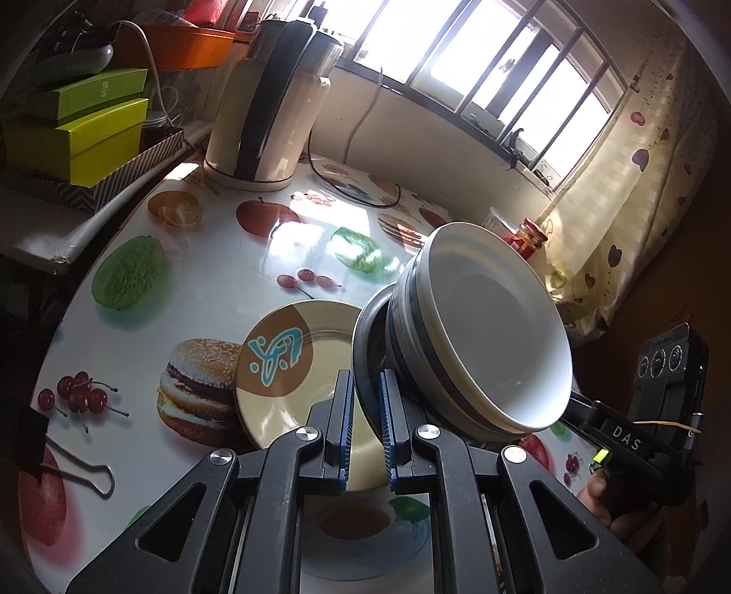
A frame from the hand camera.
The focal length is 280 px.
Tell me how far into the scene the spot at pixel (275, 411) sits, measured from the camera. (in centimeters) Approximately 16.0 centimetres
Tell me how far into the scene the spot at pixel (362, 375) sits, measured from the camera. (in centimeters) Approximately 11.7 centimetres
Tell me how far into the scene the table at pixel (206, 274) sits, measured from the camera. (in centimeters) Approximately 22.6 centimetres
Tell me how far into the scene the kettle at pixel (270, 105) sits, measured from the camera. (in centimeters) Approximately 21.1 centimetres
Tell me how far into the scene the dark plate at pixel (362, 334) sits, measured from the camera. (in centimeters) Approximately 12.9 centimetres
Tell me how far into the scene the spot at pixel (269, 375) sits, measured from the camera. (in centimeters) Approximately 17.3 centimetres
